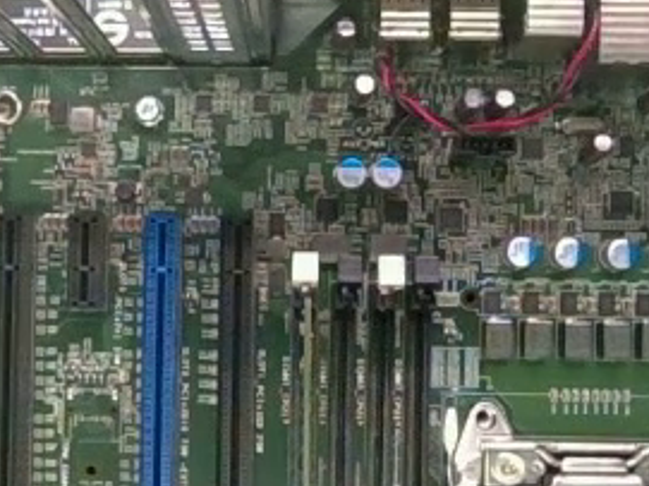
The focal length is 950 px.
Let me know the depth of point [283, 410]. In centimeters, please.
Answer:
Estimated at 25.6 cm.
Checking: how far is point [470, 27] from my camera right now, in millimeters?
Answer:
Estimated at 248 mm.
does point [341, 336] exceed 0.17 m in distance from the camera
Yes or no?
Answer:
Yes.
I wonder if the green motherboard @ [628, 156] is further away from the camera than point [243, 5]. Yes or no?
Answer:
Yes.
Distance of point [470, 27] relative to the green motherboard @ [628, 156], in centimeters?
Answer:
Approximately 5.8 cm.
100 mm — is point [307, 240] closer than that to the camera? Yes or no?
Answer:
No.
